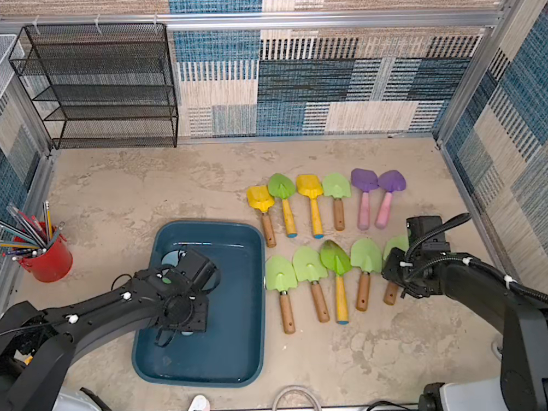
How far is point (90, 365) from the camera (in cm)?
83.6
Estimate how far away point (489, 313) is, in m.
0.548
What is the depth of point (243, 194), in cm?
110.2
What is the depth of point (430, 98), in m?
1.175
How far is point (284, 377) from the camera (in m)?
0.826
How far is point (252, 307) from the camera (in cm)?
89.7
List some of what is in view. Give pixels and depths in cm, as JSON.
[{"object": "purple shovel long pink handle", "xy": [365, 181], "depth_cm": 111.2}, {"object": "bright green shovel yellow handle", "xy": [333, 256], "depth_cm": 96.2}, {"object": "yellow shovel wooden handle", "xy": [260, 197], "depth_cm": 107.2}, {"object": "black wire shelf rack", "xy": [97, 85], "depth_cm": 111.3}, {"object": "teal plastic storage box", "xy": [221, 354], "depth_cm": 98.3}, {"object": "red pencil cup", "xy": [53, 265], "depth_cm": 95.4}]
